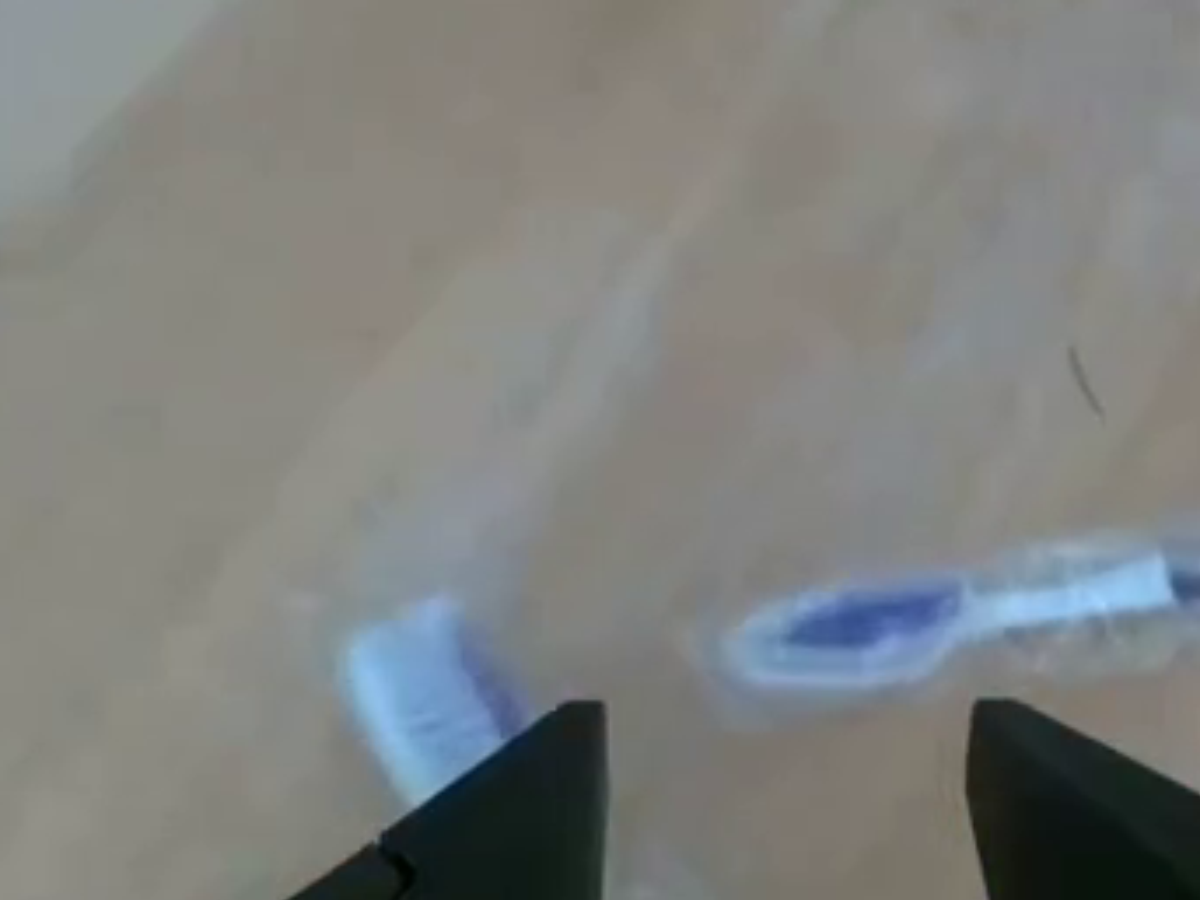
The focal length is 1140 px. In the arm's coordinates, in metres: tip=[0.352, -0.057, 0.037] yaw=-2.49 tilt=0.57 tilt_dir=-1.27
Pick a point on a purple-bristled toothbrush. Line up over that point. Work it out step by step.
Purple-bristled toothbrush: at (844, 639)
Spot straight below the gripper: (693, 740)
Gap right in the picture ≈ 0.020 m
Gap up in the picture ≈ 0.013 m
Picture right, in the arm's axes = (cos(yaw), sin(yaw)) = (cos(-2.49), sin(-2.49)) = (-0.795, -0.606)
Picture up, in the arm's axes = (-sin(yaw), cos(yaw)) = (0.606, -0.795)
Move = gap right * picture right + gap up * picture up = 0.020 * (-0.795, -0.606) + 0.013 * (0.606, -0.795) = (-0.008, -0.022) m
Target = tip + move = (0.352, -0.057) + (-0.008, -0.022) = (0.344, -0.079) m
Length of the move = sqrt((-0.008)^2 + (-0.022)^2) = 0.023 m
Lined up already (within 0.02 m)? 0.023 >= 0.02, so no
